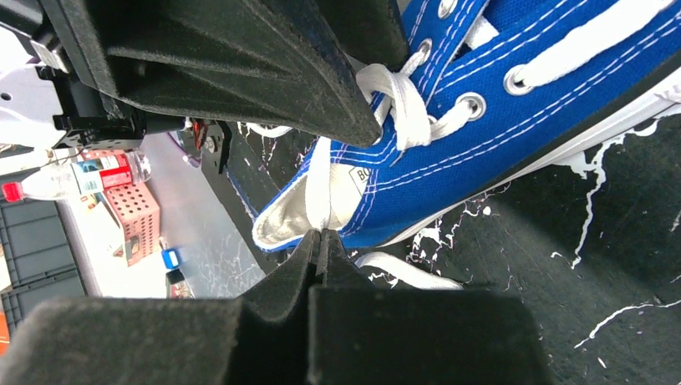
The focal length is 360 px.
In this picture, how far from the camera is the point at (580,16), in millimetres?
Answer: 92 mm
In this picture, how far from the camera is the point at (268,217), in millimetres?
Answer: 186 mm
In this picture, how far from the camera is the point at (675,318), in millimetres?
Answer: 132 mm
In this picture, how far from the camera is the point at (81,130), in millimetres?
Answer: 332 mm
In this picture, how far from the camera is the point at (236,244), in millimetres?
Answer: 459 mm
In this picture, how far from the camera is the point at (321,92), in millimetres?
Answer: 102 mm
